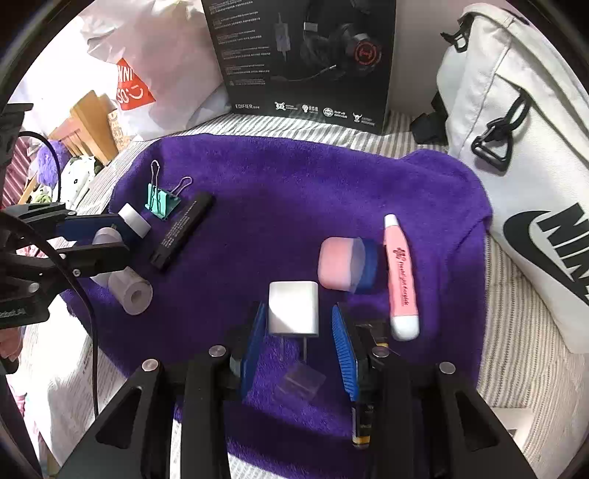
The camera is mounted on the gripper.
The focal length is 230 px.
What depth does the camera see the white plug charger @ (293, 307) at?
114 millimeters
gripper aperture needed for the white plug charger @ (293, 307)?
26 millimeters
Please identify which of the purple towel @ (279, 192) and the pink-and-blue case @ (346, 268) is nearest the camera.
the pink-and-blue case
Between the white plug charger @ (293, 307) and the purple towel @ (279, 192), how far is it?
106 millimeters
